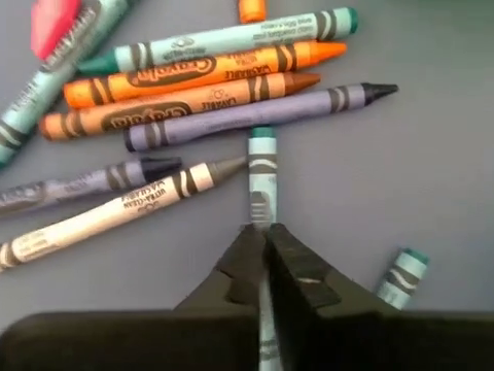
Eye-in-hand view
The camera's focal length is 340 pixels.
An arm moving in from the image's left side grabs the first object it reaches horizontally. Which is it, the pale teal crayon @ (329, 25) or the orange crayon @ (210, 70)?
the orange crayon
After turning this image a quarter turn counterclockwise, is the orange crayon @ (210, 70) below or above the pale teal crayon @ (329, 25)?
below
